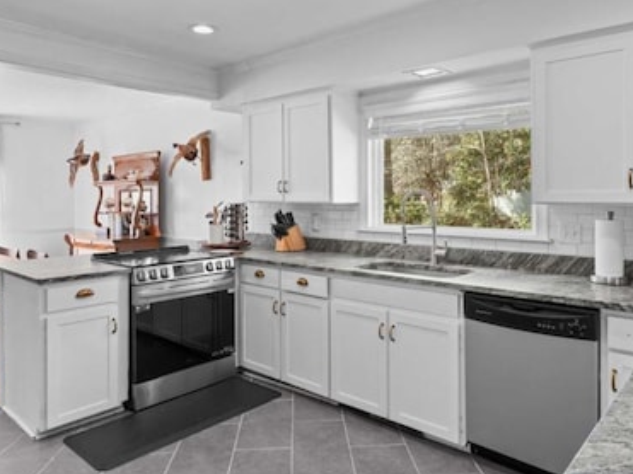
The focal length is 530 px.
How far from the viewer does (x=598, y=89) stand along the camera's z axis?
94.2 inches

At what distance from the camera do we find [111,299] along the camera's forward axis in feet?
10.7

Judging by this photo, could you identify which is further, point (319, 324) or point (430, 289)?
point (319, 324)

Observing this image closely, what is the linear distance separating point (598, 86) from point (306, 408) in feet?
8.02

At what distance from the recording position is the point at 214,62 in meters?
4.16

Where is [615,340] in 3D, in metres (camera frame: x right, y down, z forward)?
(1.22, 0.42, 2.14)

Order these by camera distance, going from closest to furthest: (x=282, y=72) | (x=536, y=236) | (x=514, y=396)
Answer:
(x=514, y=396) → (x=536, y=236) → (x=282, y=72)

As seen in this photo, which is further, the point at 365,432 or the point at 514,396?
the point at 365,432

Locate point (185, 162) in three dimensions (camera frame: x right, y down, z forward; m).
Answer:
(-1.35, -0.78, 5.49)

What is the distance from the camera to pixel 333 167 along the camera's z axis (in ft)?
12.0

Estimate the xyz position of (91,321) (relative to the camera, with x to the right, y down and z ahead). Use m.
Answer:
(-1.30, 0.48, 3.16)

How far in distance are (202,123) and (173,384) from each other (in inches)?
106

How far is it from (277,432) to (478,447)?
3.59 feet

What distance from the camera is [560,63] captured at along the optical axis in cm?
250

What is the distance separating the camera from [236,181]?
4881mm

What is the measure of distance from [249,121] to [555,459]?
10.1 feet

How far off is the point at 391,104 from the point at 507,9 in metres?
1.14

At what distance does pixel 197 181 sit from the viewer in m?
5.36

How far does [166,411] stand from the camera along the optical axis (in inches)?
132

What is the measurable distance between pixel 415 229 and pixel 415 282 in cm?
80

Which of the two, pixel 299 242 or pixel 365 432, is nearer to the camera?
pixel 365 432

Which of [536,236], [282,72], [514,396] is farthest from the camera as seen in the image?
[282,72]

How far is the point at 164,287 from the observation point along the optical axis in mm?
3456
